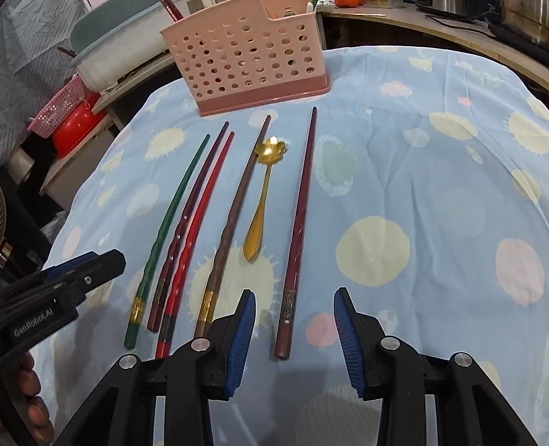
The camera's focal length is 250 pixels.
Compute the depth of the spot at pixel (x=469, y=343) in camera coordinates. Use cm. 9.2 centimeters
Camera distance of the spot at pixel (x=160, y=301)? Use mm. 163 millimeters
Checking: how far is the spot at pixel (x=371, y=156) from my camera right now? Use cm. 19.2 centimeters
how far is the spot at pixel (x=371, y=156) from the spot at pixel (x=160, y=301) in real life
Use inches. 7.9 inches
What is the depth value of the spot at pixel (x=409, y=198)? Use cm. 15.8 centimeters
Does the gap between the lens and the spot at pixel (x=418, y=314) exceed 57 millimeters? yes
